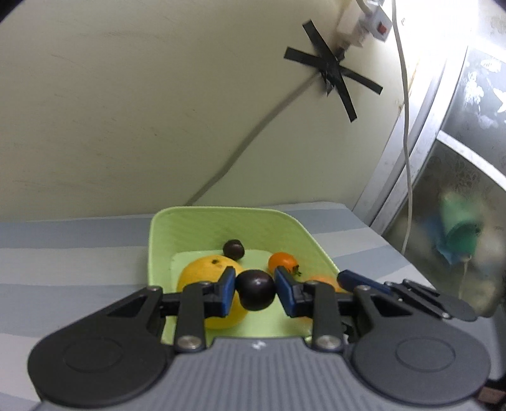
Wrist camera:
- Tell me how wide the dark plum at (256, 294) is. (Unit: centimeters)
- The physical width of the dark plum at (256, 294) comes out to 2.2 centimetres.
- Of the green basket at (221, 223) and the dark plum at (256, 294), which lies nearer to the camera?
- Looking at the green basket at (221, 223) and the dark plum at (256, 294), the camera sits closer to the dark plum.
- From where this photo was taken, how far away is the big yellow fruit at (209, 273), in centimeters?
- From the lens, the big yellow fruit at (209, 273) is about 16.9 centimetres away.
